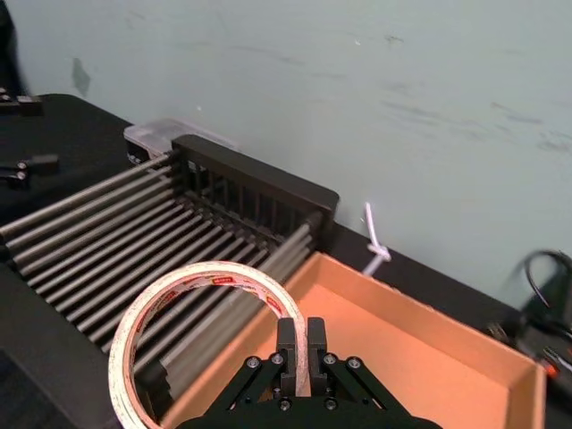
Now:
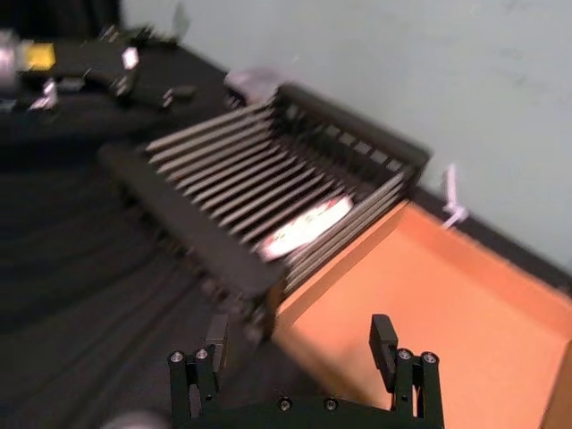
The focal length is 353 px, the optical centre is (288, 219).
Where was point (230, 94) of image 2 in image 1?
[131, 149]
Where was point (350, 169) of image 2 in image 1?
[260, 222]
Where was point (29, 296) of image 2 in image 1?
out of view
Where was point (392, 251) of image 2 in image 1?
[313, 310]
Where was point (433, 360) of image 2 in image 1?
on the gripper
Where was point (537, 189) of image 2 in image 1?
[453, 220]
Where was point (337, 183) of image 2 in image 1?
[247, 240]
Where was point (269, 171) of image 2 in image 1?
[170, 234]
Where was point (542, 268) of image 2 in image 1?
[473, 303]
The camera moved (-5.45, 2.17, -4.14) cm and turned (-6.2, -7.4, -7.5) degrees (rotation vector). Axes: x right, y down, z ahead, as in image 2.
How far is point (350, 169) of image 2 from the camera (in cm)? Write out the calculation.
In image 1: (260, 222)
Lens distortion: small
With the camera's turn undone = (260, 222) rotated by (6.2, 7.4, 7.5) degrees = (308, 183)
Shift in x = 308 − 350 = -42 px
Pixels from centre = 308 − 288 = 20 px
Depth = (focal length × move right − pixels from centre × move ahead) ÷ shift = (353 × (-5.45) − 20 × (-4.14)) ÷ (-42) = (-1923.85 − (-82.8)) ÷ (-42) = -1841.05 ÷ (-42) = 43.8 cm
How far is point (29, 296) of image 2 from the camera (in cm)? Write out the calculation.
In image 1: out of view, so can't triangulate
Depth ≈ 30.2 cm
